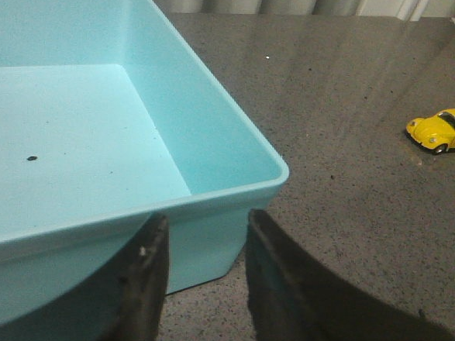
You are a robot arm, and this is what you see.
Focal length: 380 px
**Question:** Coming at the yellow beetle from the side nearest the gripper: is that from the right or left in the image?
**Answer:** Left

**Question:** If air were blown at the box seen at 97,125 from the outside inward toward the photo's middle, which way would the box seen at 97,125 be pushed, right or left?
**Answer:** Right

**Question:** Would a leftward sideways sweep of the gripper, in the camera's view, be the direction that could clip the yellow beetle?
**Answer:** No

